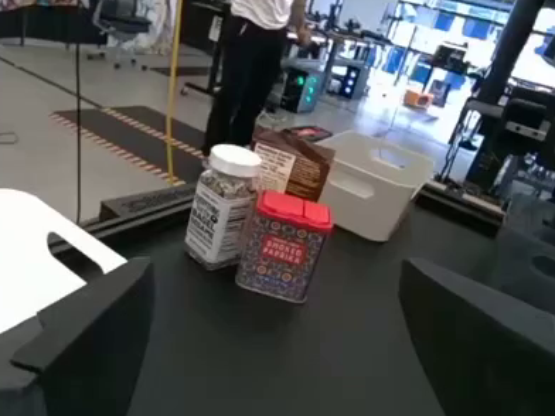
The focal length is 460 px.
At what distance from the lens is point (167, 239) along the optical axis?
0.443 metres

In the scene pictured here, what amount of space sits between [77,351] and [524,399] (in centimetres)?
6.7

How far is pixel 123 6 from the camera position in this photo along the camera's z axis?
13.804ft

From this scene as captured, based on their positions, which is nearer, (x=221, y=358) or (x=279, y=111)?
(x=221, y=358)

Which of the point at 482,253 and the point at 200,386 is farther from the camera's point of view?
the point at 482,253

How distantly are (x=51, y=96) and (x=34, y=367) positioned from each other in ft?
13.297

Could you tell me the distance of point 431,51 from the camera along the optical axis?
4216mm

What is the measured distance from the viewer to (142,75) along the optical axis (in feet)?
16.220

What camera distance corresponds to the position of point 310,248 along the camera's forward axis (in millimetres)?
385

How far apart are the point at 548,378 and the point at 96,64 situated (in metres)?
5.476

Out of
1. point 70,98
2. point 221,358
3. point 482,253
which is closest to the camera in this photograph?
point 221,358

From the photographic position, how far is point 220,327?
0.351 m

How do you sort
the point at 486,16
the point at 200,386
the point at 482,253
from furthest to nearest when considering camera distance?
the point at 486,16 → the point at 482,253 → the point at 200,386

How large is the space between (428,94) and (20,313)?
4.249 meters

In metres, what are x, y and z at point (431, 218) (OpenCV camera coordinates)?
(0.227, 0.016, 0.713)

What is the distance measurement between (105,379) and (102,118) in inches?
143.18

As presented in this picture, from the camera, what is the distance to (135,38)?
4.613 meters

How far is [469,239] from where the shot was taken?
675 millimetres

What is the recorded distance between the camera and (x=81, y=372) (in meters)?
0.066

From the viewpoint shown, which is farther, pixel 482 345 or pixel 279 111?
pixel 279 111

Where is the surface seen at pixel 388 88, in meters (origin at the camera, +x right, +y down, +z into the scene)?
(0.993, -1.088, 4.276)

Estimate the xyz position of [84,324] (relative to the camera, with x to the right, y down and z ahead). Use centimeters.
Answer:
(-3.0, 1.8, 6.9)

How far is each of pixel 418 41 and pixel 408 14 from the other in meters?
0.256
